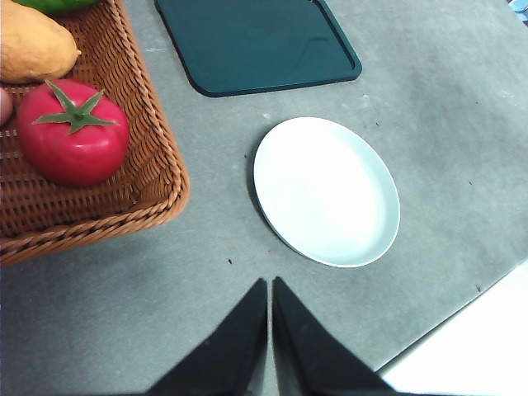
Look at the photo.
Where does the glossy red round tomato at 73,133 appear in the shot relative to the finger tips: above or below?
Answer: In the shot, the glossy red round tomato at 73,133 is above the finger tips.
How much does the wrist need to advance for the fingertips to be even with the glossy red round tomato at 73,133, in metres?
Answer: Something like 0.165 m.
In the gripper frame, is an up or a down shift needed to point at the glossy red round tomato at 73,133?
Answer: It's up.
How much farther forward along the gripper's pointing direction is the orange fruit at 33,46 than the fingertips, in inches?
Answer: 8.8 in from the fingertips.
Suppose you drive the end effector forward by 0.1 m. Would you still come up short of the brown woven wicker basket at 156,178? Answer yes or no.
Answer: Yes
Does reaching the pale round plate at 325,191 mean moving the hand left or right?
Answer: From what I can see, right.
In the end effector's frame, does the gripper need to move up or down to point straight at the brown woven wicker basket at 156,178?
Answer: You'd move down.
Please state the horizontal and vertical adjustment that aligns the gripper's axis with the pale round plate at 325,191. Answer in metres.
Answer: You'd move 0.064 m to the right and 0.075 m down.
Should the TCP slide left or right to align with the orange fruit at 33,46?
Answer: Confirmed: left.
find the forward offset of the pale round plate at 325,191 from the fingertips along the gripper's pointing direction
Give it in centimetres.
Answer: About 30.8 cm, forward only.
